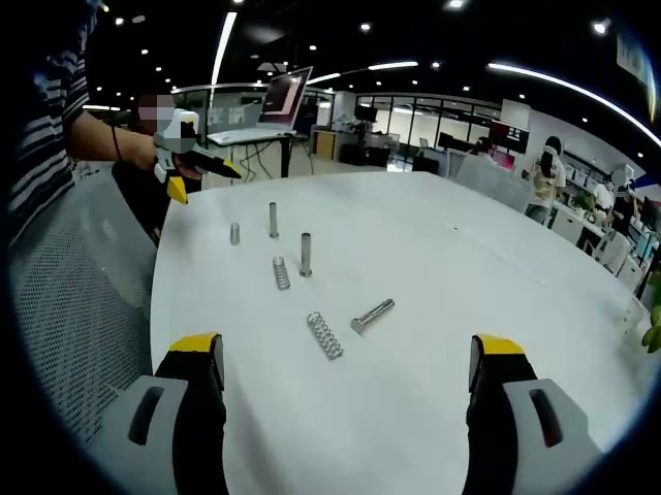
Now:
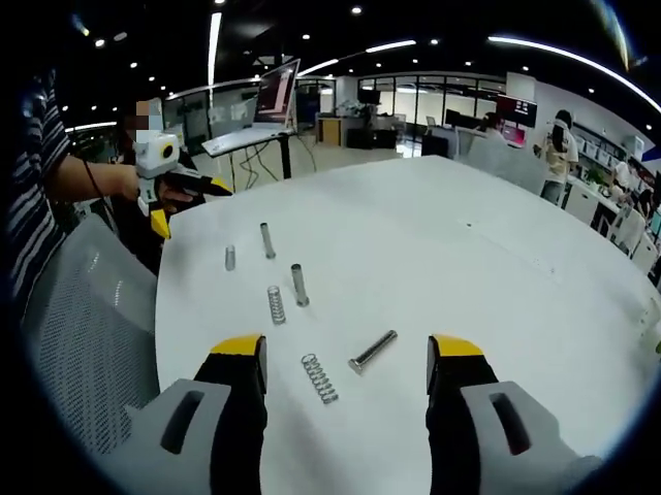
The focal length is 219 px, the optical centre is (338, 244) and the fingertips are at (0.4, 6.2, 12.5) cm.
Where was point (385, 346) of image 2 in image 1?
[384, 311]
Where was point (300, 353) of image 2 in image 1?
[305, 312]
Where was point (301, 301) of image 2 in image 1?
[304, 272]
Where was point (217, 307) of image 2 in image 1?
[219, 275]
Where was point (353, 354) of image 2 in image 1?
[356, 315]
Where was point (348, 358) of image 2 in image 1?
[351, 318]
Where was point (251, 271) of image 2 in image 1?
[254, 247]
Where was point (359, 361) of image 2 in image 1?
[362, 321]
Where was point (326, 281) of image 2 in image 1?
[328, 257]
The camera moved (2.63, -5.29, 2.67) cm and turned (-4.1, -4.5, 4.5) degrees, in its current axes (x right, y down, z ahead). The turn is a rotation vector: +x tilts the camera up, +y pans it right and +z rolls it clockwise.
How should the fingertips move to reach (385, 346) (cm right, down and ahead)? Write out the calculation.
In image 1: (384, 311)
Lens distortion: too large to triangulate
Depth: about 20.7 cm
Right of the camera: about 4.8 cm
Down from the camera: about 10.7 cm
From the fingertips = (right, down, depth) - fingertips = (4.8, 10.7, 20.7) - (0.4, 6.2, 12.5) = (4.4, 4.5, 8.2) cm
Between the fingers? no
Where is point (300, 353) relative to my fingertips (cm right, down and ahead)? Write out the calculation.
In image 1: (305, 312)
Lens distortion: too large to triangulate
Depth: about 20.6 cm
Right of the camera: about -4.0 cm
Down from the camera: about 11.3 cm
From the fingertips = (right, down, depth) - fingertips = (-4.0, 11.3, 20.6) - (0.4, 6.2, 12.5) = (-4.4, 5.1, 8.1) cm
Between the fingers? no
